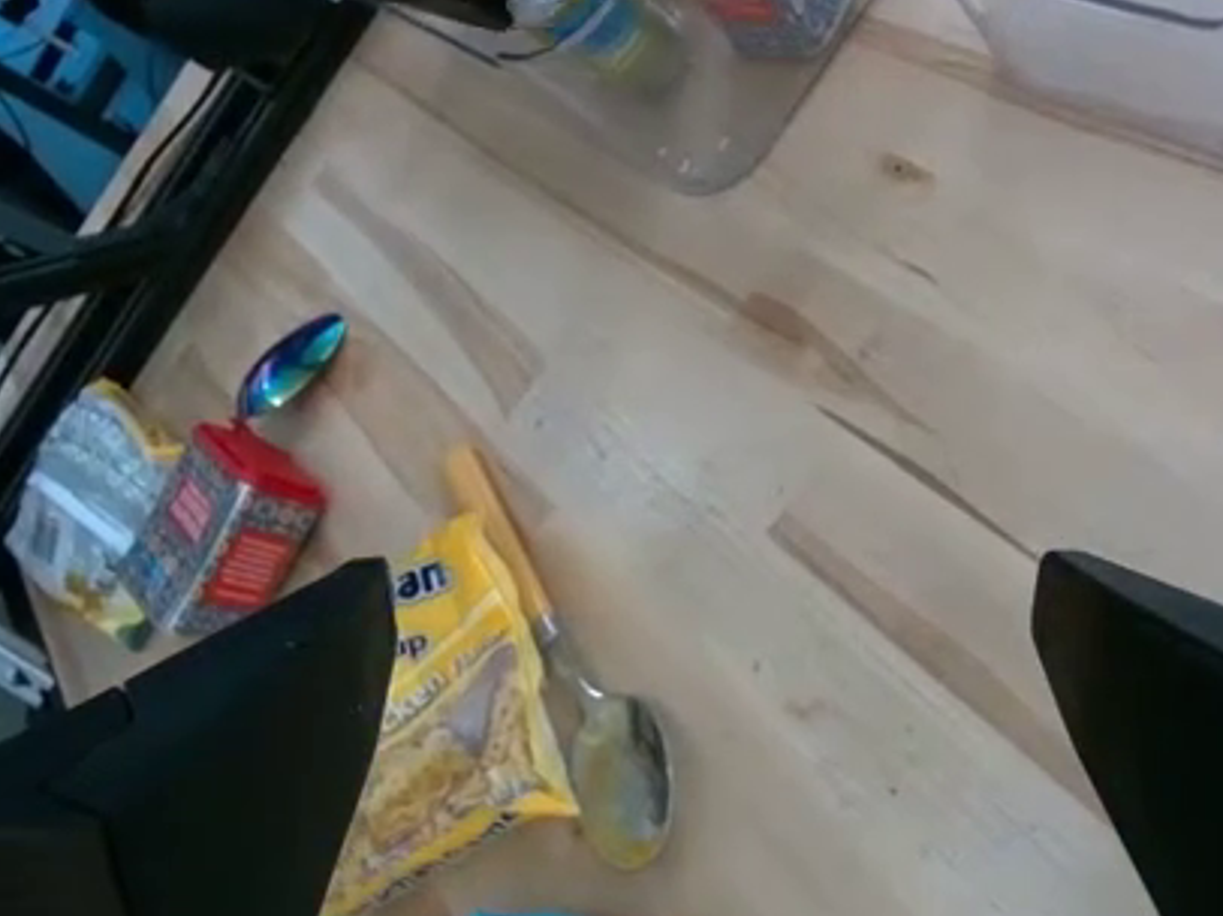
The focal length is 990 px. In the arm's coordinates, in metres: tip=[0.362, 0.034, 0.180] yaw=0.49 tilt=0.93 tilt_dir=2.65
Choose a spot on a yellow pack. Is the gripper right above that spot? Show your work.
Yellow pack: at (465, 769)
Spot straight below the gripper: (1130, 732)
Gap right in the picture ~ -0.188 m
Gap up in the picture ~ -0.005 m
Picture right, in the arm's axes = (cos(yaw), sin(yaw)) = (cos(0.49), sin(0.49)) = (0.882, 0.471)
Picture up, in the arm's axes = (-sin(yaw), cos(yaw)) = (-0.471, 0.882)
Move = gap right * picture right + gap up * picture up = -0.188 * (0.882, 0.471) + (-0.005) * (-0.471, 0.882) = (-0.163, -0.093) m
Goal = tip + move = (0.362, 0.034) + (-0.163, -0.093) = (0.199, -0.059) m
Length of the move = sqrt((-0.163)**2 + (-0.093)**2) = 0.188 m
Lined up (within 0.02 m)? 0.188 >= 0.02, so no
